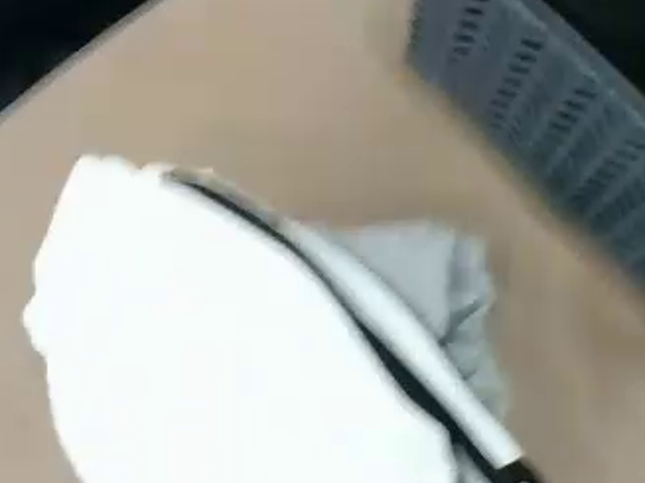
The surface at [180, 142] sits 40.7 cm from the camera.
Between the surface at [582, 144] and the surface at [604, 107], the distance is 3.7 cm.
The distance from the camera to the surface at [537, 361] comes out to 37.1 cm.
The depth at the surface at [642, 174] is 31.5 cm.
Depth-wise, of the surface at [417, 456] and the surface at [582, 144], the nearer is the surface at [417, 456].
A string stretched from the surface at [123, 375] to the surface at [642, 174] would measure 26.3 cm.
